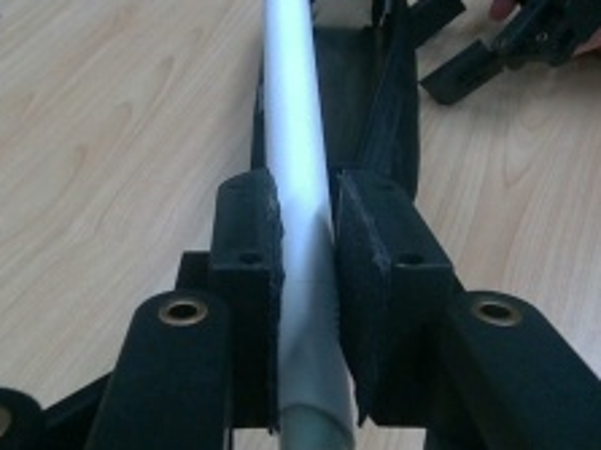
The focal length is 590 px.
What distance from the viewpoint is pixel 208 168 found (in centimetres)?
31.9

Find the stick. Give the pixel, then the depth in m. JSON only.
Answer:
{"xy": [297, 133], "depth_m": 0.139}

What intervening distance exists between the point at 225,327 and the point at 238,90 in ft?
1.00

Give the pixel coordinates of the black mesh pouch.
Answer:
(367, 82)

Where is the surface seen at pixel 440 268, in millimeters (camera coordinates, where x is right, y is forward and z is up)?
(18, 77, -5)

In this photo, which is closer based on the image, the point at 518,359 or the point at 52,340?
the point at 518,359

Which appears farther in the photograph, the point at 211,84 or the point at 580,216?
the point at 211,84

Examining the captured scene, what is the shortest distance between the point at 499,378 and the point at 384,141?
176 millimetres

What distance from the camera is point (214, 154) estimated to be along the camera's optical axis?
32.5 centimetres

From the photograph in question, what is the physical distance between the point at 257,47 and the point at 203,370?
0.35 m

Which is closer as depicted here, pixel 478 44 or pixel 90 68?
pixel 478 44

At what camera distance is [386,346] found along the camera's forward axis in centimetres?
8.0

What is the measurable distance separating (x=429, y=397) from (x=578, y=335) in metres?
0.20

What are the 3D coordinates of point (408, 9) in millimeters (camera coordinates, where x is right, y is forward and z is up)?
(55, 303, 111)

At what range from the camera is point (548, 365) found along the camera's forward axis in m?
0.07

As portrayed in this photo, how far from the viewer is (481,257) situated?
28.4 cm

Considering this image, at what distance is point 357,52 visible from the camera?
380 mm

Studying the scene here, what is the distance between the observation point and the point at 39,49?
38.7 cm

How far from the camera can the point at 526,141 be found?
1.090ft
